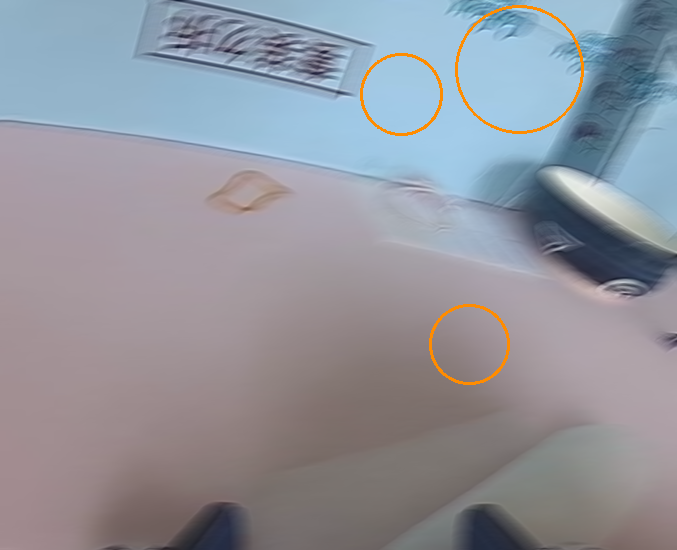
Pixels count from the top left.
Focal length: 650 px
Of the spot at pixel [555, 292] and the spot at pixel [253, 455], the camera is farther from the spot at pixel [555, 292].
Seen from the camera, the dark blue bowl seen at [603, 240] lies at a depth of 382 mm.
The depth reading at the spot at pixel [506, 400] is 268 mm.
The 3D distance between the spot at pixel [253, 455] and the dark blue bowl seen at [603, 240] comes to 278 mm.
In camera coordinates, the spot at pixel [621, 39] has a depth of 491 mm.
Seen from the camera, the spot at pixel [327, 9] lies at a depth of 363 mm.
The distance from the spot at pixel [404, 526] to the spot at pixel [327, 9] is 293 mm.
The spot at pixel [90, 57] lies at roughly 335 mm from the camera.
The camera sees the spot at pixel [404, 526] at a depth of 189 mm.
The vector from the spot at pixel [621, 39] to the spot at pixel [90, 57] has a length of 412 mm.
